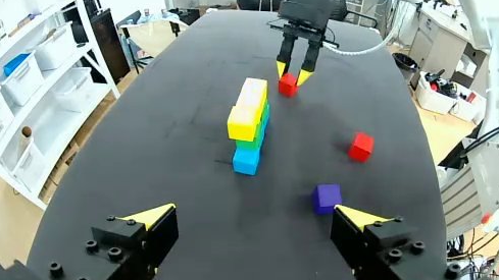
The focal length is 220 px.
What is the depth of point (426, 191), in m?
0.265
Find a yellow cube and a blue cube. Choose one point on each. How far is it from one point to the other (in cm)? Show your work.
Yellow cube: at (242, 124), depth ≈ 24.9 cm
Blue cube: at (247, 158), depth ≈ 28.6 cm
Gap in the image plane ≈ 4.4 cm
Depth gap = 28.6 - 24.9 = 3.7 cm
Straight-line distance = √(gap in the image plane² + depth gap²) = √(4.4² + 3.7²) = 5.7 cm
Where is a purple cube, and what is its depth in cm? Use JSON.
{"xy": [327, 196], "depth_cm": 24.8}
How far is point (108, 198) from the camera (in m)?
0.270
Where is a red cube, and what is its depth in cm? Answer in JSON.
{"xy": [360, 150], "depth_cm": 29.7}
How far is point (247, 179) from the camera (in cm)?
29.9
